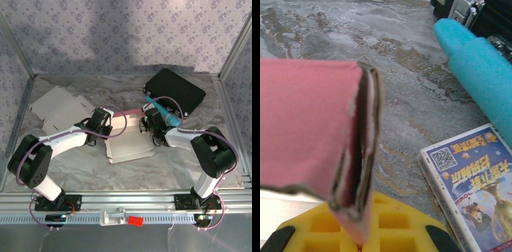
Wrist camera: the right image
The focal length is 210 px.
Could you work out how far sideways the hand needs to shift to line up with the printed card pack seen at <476, 180> in m? Round it.
Roughly 0.08m right for the printed card pack seen at <476, 180>.

My fingers vs the teal roller seen at <484, 67>: how far apart, left to right in m? Round it.
Maybe 0.09m right.

If I'm looking through this camera, how far away is the teal roller seen at <484, 67> in m? Round it.
Depth: 0.14m.

What's the forward offset of the printed card pack seen at <476, 180> from the fingertips along the tool axis in m? Round it.
About 0.04m, forward only.

